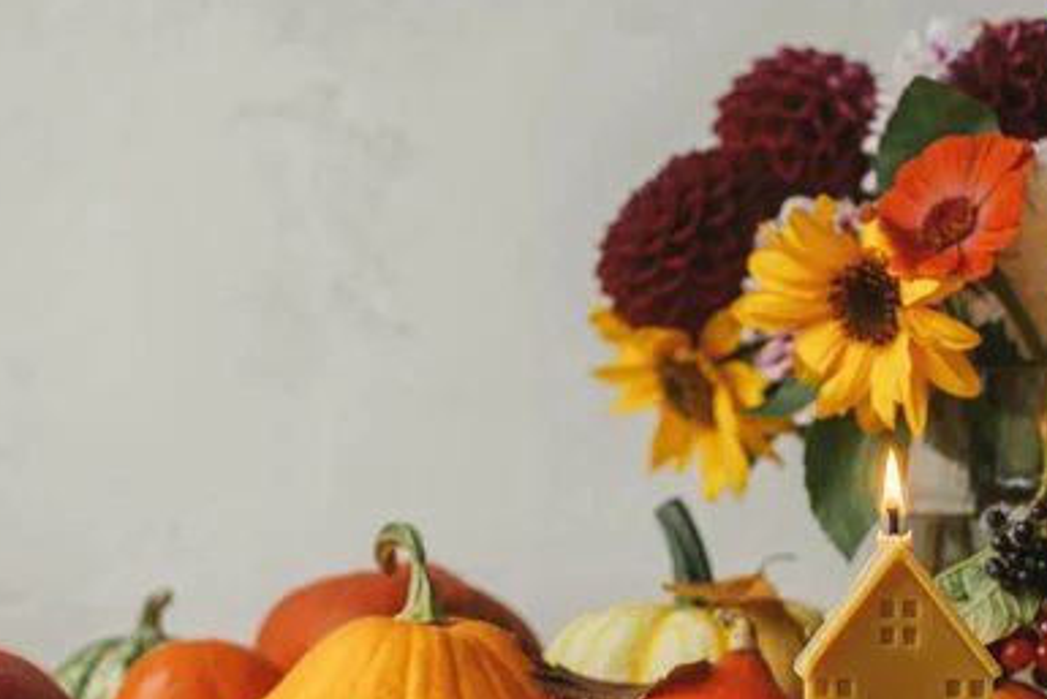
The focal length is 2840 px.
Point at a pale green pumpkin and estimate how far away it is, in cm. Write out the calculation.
Pixel: (686, 621)
Edges: (550, 645), (819, 610)
Apparent size = sqrt((819 - 550)^2 + (645 - 610)^2) = 271 px
Actual size: about 9.9 cm
Distance from the camera = focal length * actual size / apparent size = 2840 * 9.9 / 271 = 103.7 cm
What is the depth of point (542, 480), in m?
1.273
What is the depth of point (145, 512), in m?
1.303
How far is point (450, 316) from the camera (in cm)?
127.7
